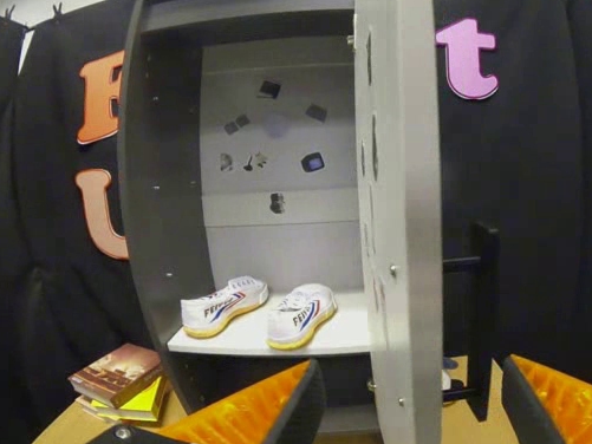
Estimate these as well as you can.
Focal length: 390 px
The cabinet @ x=163, y=155 — depth?
about 0.624 m

How far is the surface at x=244, y=8 away from the cabinet @ x=163, y=155?
about 0.294 m

From the camera, how far is the white sneakers @ x=301, y=315?
about 0.563 m

checking depth order, the surface at x=252, y=175 or the surface at x=134, y=130 nearer the camera?
the surface at x=134, y=130

Which of the surface at x=349, y=261 and the surface at x=244, y=8 is the camera farther from?
the surface at x=349, y=261

From this vantage point, how far off is the surface at x=552, y=196?
about 0.791 m

Give me the depth of the surface at x=143, y=411.
about 0.665 m

